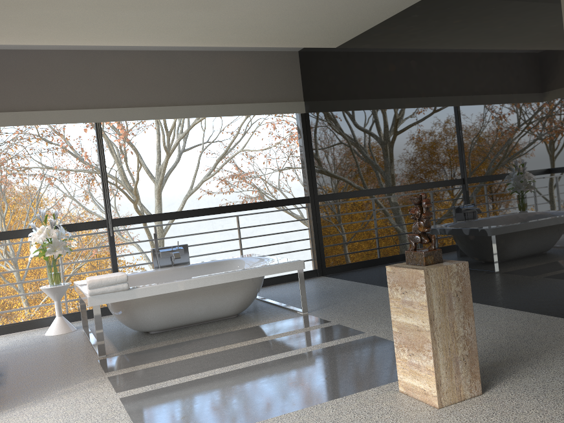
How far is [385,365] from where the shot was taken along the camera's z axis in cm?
363

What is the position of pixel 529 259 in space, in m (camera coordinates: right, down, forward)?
(1.93, 0.38, 4.45)

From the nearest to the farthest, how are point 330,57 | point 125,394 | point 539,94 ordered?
point 125,394 < point 539,94 < point 330,57

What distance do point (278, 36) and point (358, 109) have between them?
1211 millimetres

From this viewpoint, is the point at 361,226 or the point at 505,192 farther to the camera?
the point at 361,226

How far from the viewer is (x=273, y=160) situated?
9493 millimetres

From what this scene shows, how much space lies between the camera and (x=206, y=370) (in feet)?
13.0

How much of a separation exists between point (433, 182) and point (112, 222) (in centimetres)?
358

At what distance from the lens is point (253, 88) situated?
7.28 meters

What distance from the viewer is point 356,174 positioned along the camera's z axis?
6599 millimetres

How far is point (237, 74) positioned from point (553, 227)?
434 centimetres

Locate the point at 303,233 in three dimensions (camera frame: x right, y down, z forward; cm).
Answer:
(36, 37, 963)

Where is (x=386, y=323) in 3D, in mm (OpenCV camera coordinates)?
(859, 917, 4710)

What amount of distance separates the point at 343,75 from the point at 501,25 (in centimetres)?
241

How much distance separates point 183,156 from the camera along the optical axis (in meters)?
8.63

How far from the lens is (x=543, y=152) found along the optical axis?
422 cm

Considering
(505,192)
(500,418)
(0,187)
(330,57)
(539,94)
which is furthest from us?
(0,187)

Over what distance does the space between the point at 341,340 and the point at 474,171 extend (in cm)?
187

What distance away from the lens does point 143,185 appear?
27.3ft

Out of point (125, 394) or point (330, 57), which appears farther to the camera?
point (330, 57)

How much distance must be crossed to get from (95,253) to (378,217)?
101 ft

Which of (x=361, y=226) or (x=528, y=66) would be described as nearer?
(x=528, y=66)

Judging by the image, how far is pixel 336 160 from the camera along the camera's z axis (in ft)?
22.9
